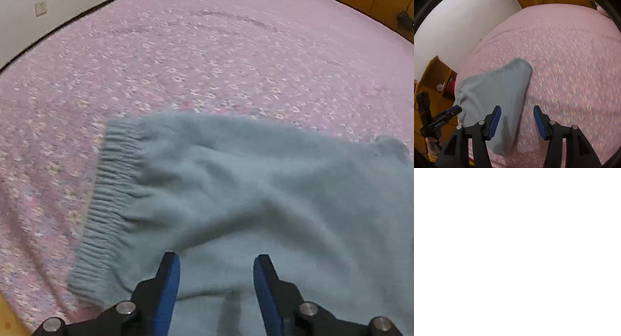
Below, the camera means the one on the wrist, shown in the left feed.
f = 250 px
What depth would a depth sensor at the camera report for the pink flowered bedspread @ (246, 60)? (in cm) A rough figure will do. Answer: 31 cm
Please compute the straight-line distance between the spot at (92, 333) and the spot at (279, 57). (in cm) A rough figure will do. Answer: 38 cm
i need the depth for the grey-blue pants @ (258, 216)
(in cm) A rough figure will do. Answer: 17 cm
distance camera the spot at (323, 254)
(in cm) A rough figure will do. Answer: 16 cm
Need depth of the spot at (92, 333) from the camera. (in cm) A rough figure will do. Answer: 6 cm
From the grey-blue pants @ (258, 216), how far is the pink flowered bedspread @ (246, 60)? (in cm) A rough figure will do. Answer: 23 cm
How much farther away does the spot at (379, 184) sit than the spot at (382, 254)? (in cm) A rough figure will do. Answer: 3 cm
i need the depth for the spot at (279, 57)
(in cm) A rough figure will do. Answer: 34 cm
